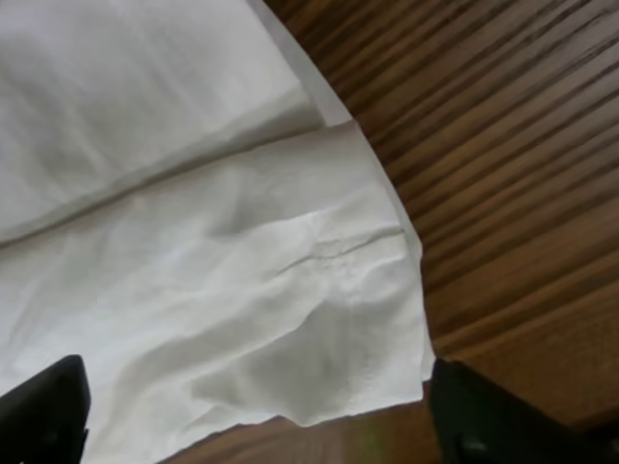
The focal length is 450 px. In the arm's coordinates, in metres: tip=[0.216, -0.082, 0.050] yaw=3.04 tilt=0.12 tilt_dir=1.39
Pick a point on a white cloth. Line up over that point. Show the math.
White cloth: at (225, 287)
Spot straight below the gripper: (271, 245)
Error right in the picture: about -0.015 m
Error up in the picture: about -0.020 m
Picture right, in the arm's axes = (cos(yaw), sin(yaw)) = (cos(3.04), sin(3.04)) = (-0.995, 0.101)
Picture up, in the arm's axes = (-sin(yaw), cos(yaw)) = (-0.101, -0.995)
Move = error right * picture right + error up * picture up = -0.015 * (-0.995, 0.101) + (-0.020) * (-0.101, -0.995) = (0.017, 0.018) m
Goal = tip + move = (0.216, -0.082) + (0.017, 0.018) = (0.233, -0.064) m
Length of the move = sqrt(0.017^2 + 0.018^2) = 0.025 m
Lined up already (within 0.02 m)? 0.025 >= 0.02, so no
